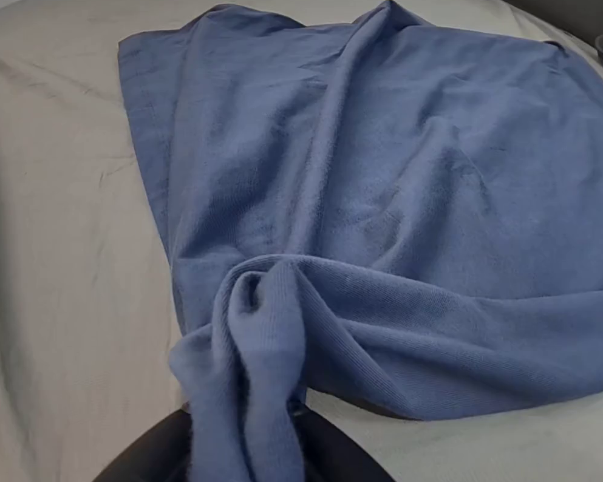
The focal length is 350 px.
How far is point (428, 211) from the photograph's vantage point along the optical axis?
169 millimetres

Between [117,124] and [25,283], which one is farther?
[117,124]

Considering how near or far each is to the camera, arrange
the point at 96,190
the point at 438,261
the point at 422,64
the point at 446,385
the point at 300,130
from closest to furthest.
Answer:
1. the point at 446,385
2. the point at 438,261
3. the point at 96,190
4. the point at 300,130
5. the point at 422,64

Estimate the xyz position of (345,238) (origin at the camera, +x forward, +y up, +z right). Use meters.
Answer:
(0.162, 0.001, 0.021)

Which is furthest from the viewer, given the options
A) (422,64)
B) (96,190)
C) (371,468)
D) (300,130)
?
(422,64)

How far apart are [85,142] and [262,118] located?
12.5cm

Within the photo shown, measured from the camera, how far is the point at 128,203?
0.572 ft

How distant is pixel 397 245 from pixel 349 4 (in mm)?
500

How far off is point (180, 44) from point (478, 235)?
0.31m

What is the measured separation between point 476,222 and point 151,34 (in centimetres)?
36.7

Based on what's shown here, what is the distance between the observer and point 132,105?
22.9 centimetres

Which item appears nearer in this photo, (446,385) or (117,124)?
(446,385)

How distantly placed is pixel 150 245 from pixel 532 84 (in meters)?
0.39

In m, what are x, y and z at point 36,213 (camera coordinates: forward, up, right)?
(0.162, 0.016, -0.155)

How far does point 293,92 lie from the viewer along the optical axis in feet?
0.77

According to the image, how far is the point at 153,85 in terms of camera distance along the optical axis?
0.25 meters

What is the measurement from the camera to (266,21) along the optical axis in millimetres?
327

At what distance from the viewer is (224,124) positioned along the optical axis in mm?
208

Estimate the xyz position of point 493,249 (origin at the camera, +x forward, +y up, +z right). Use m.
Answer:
(0.160, -0.005, 0.098)

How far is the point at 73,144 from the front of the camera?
7.82 inches

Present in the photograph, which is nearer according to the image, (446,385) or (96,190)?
(446,385)

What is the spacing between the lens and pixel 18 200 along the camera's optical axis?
0.545 feet

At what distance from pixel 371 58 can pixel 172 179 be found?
0.22 meters
